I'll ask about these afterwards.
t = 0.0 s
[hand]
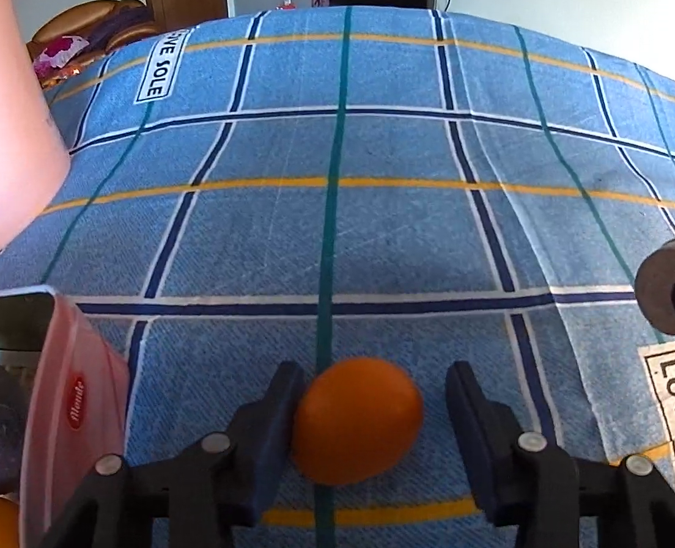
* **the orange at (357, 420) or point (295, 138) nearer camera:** The orange at (357, 420)
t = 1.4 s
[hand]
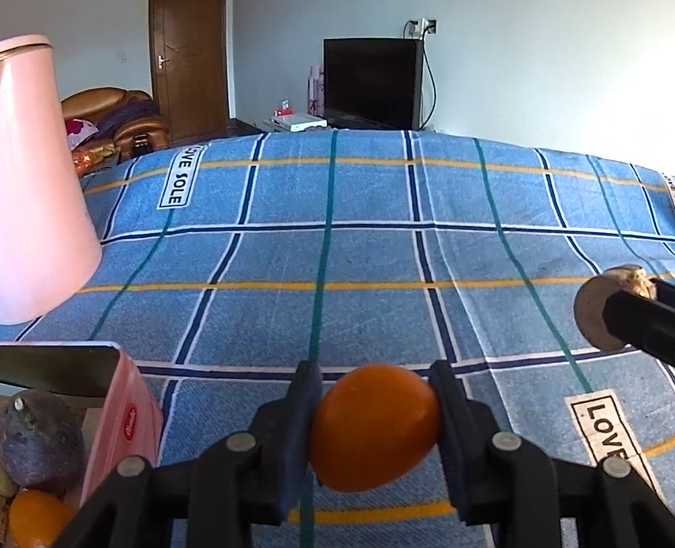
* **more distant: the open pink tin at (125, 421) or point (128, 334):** Point (128, 334)
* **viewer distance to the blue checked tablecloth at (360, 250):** 29.6 cm
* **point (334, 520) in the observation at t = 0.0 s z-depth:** 9.5 cm
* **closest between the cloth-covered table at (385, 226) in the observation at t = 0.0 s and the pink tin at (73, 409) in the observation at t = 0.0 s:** The pink tin
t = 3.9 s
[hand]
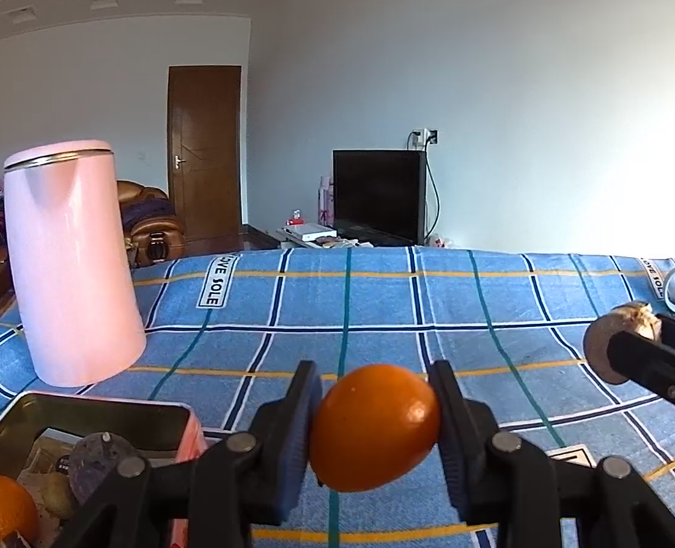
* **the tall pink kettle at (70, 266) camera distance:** 26.3 cm
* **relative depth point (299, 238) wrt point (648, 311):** 208.7 cm
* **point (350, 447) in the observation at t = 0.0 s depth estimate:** 8.9 cm
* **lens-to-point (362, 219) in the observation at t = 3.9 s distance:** 203.6 cm
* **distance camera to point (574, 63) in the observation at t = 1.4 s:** 93.7 cm
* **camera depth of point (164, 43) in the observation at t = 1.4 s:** 314.3 cm
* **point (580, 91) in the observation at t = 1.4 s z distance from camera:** 96.3 cm
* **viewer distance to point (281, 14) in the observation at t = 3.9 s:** 299.4 cm
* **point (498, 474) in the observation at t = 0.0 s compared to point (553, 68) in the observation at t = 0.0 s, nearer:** Point (498, 474) in the observation at t = 0.0 s
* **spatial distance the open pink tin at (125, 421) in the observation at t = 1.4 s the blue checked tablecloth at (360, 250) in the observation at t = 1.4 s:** 21.4 cm
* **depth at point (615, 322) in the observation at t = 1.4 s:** 10.9 cm
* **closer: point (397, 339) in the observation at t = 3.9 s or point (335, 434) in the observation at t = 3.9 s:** Point (335, 434) in the observation at t = 3.9 s
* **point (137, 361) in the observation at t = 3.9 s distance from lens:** 32.9 cm
